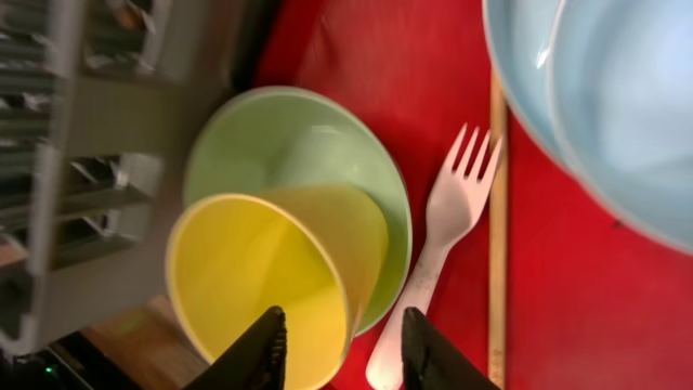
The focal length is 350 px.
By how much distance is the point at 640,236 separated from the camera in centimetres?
14.6

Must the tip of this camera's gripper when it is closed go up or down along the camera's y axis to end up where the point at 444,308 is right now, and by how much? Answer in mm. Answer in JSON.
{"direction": "down", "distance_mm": 26}

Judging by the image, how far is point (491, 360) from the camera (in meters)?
0.178

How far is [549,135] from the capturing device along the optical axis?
5.42 inches

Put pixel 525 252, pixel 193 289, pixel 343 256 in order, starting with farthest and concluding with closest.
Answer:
pixel 525 252, pixel 193 289, pixel 343 256

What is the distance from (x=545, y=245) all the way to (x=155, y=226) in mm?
204

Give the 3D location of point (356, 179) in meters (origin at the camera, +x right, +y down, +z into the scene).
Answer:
(0.007, -0.008, 0.178)

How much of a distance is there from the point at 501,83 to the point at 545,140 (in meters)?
0.028

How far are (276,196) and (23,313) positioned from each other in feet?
0.509

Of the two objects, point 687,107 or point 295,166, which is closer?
point 687,107

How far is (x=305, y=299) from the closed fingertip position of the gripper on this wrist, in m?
0.075

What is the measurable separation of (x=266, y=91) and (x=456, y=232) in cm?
10.9

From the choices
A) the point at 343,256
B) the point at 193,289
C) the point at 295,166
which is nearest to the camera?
the point at 343,256

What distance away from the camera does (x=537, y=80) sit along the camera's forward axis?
0.140 m

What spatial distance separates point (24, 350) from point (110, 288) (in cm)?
4.6

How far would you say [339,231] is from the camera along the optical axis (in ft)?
0.410

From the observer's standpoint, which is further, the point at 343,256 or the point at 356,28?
the point at 356,28

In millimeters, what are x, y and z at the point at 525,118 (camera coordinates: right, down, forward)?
(72, -30, 137)

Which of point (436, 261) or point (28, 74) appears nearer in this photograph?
point (436, 261)

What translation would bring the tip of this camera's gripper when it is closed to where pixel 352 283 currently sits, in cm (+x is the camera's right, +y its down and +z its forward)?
(0.3, -0.6, 2.0)

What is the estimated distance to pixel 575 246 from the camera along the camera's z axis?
156 millimetres

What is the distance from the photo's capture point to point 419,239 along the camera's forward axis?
0.597ft

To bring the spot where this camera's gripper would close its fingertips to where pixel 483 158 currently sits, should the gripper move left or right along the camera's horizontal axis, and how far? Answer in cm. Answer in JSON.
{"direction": "right", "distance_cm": 6.3}

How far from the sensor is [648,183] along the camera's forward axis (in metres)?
0.132

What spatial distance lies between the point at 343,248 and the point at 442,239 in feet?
0.235

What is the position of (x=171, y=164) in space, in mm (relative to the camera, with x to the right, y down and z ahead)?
(-89, -16, 181)

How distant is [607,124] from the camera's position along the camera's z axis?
0.136 m
